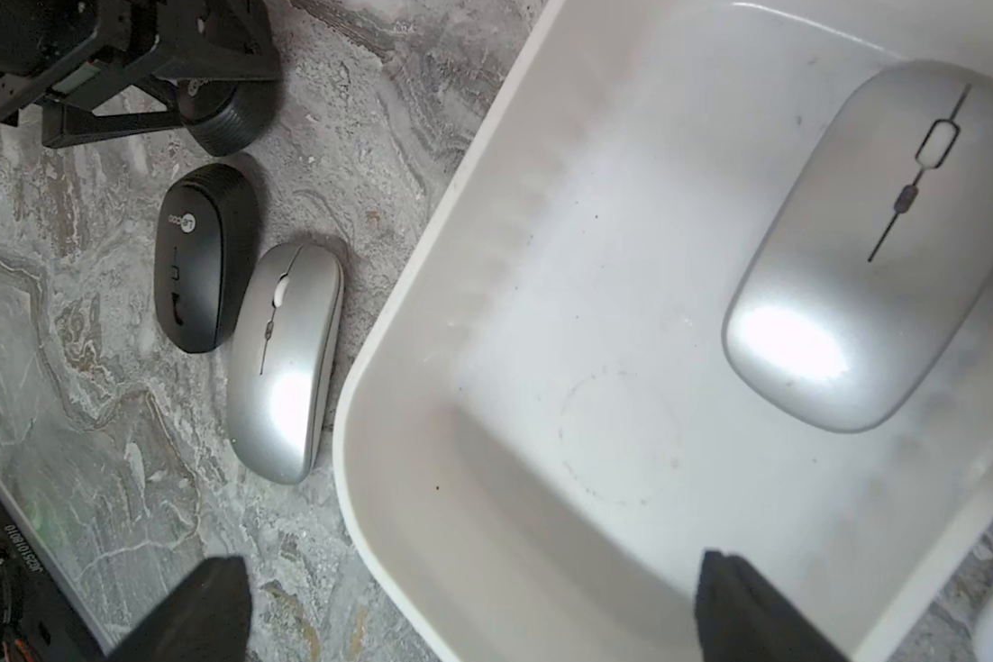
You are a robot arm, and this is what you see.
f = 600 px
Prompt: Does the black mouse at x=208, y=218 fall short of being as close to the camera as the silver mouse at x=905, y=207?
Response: yes

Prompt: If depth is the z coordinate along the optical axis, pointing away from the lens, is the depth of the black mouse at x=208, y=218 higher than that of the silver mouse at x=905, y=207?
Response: yes

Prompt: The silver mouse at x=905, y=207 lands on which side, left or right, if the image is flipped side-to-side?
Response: left

